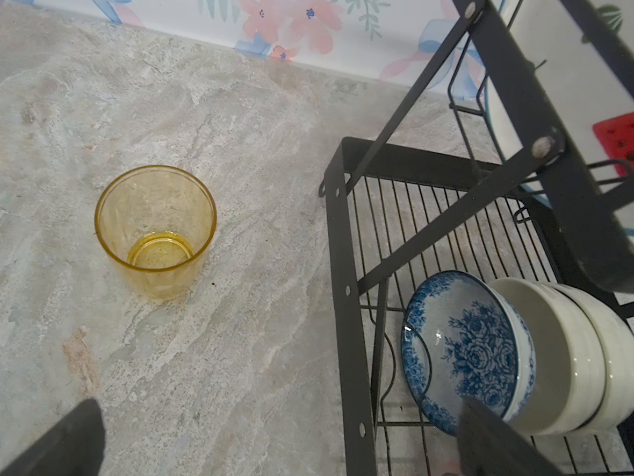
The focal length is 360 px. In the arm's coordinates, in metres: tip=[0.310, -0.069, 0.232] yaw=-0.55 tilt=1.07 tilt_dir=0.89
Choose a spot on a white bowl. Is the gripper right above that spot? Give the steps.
White bowl: at (566, 395)
Going straight down, the gripper lands at: (210, 455)
Gap right in the picture ≈ 0.233 m
Gap up in the picture ≈ 0.027 m
Picture right, in the arm's axes = (cos(yaw), sin(yaw)) = (cos(-0.55), sin(-0.55)) = (0.853, -0.523)
Picture up, in the arm's axes = (-sin(yaw), cos(yaw)) = (0.523, 0.853)
Move = gap right * picture right + gap up * picture up = 0.233 * (0.853, -0.523) + 0.027 * (0.523, 0.853) = (0.213, -0.099) m
Goal = tip + move = (0.310, -0.069) + (0.213, -0.099) = (0.523, -0.168) m
Length of the move = sqrt(0.213^2 + (-0.099)^2) = 0.235 m
Lined up (within 0.02 m)? 0.235 >= 0.02, so no
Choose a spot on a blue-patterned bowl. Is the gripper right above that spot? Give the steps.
Blue-patterned bowl: at (462, 326)
Going straight down, the gripper lands at: (210, 455)
Gap right in the picture ≈ 0.215 m
Gap up in the picture ≈ 0.090 m
Picture right, in the arm's axes = (cos(yaw), sin(yaw)) = (cos(-0.55), sin(-0.55)) = (0.853, -0.523)
Picture up, in the arm's axes = (-sin(yaw), cos(yaw)) = (0.523, 0.853)
Move = gap right * picture right + gap up * picture up = 0.215 * (0.853, -0.523) + 0.090 * (0.523, 0.853) = (0.230, -0.036) m
Goal = tip + move = (0.310, -0.069) + (0.230, -0.036) = (0.540, -0.105) m
Length of the move = sqrt(0.230^2 + (-0.036)^2) = 0.233 m
Lined up (within 0.02 m)? 0.233 >= 0.02, so no
